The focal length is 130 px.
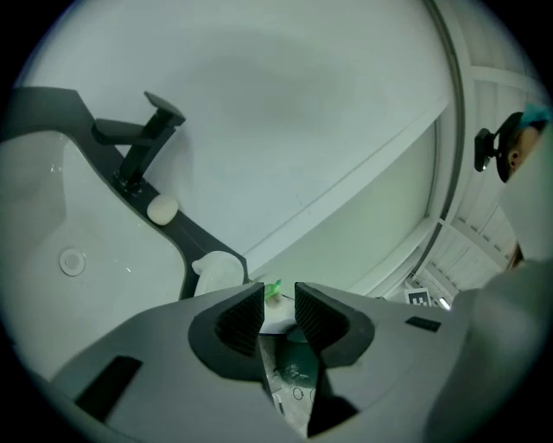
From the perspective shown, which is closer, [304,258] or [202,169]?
[202,169]

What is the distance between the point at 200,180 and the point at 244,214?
0.14m

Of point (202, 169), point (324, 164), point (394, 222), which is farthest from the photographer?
point (394, 222)

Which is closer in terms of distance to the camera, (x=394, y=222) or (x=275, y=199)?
(x=275, y=199)

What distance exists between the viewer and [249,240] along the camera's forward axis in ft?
1.33

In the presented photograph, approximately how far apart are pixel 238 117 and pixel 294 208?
281 mm

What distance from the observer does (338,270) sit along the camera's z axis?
3.554 ft

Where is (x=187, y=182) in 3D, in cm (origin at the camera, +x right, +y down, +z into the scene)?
(-21.7, -9.1, 26.8)

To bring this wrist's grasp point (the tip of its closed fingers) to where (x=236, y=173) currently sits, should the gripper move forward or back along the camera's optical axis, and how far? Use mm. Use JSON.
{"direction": "forward", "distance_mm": 185}

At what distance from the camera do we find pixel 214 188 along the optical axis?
0.30 meters

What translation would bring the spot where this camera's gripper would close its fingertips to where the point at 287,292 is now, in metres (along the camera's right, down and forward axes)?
(0.073, 0.562, 0.924)

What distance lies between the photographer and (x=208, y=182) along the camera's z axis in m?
0.28

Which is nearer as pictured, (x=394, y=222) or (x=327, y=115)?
(x=327, y=115)

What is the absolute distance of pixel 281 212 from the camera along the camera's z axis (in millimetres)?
386

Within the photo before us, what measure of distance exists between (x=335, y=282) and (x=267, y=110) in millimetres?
1471

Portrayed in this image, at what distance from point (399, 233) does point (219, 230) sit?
1.76 meters

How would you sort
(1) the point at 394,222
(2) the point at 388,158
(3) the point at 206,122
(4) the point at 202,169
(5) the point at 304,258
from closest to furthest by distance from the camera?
(3) the point at 206,122, (4) the point at 202,169, (2) the point at 388,158, (5) the point at 304,258, (1) the point at 394,222

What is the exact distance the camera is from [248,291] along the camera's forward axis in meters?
0.09

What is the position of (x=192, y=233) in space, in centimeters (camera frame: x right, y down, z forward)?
(-21.5, 3.2, 29.3)

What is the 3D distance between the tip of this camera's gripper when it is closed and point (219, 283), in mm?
163

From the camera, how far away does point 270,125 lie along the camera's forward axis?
0.26 m

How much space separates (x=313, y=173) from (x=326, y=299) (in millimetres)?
337

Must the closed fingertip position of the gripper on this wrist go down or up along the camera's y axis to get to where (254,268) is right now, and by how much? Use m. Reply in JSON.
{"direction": "down", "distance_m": 0.130}

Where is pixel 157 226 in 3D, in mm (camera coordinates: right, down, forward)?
(-248, 12, 213)

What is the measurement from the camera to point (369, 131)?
319 mm

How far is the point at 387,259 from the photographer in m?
1.39

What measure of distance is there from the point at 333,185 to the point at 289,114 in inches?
9.61
